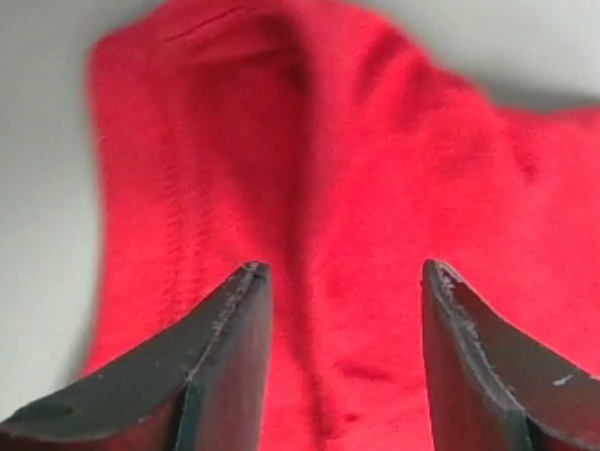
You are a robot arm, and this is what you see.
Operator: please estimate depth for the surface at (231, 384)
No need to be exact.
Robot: 4 inches
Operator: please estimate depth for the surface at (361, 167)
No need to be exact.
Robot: 7 inches
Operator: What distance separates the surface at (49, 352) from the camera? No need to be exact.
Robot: 7 inches
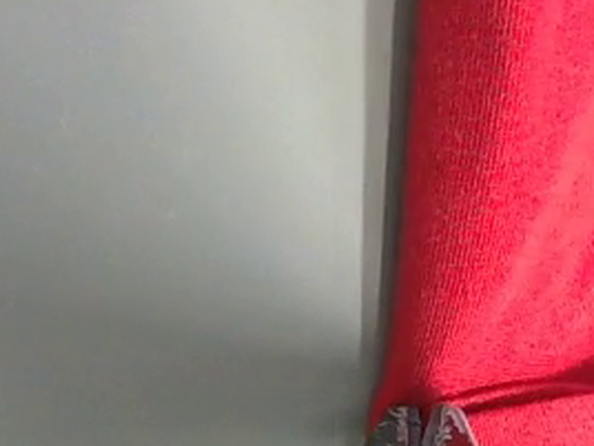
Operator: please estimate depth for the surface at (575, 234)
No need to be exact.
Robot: 6 inches
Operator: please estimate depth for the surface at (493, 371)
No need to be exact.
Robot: 6 inches
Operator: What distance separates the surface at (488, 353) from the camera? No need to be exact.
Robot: 6 inches
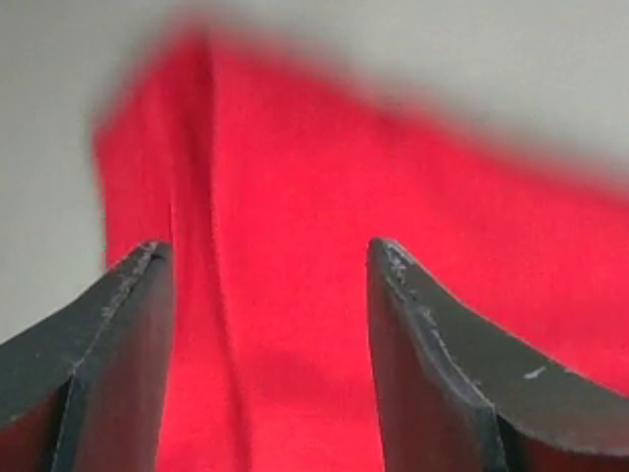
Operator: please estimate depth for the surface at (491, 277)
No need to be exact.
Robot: 10 inches
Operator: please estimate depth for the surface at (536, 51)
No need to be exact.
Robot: 9 inches
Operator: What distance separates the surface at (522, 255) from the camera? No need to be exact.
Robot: 10 inches
